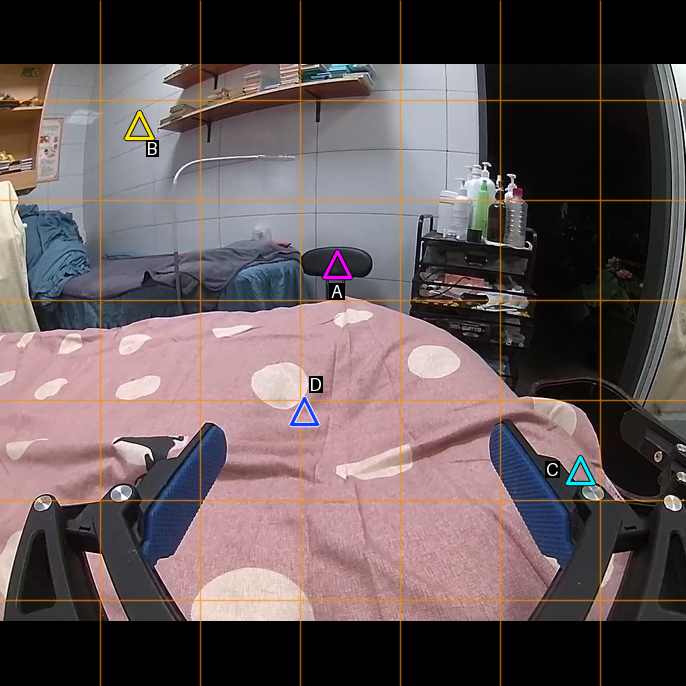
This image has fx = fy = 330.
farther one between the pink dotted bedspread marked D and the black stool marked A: the black stool
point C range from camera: 0.204 m
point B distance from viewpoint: 1.607 m
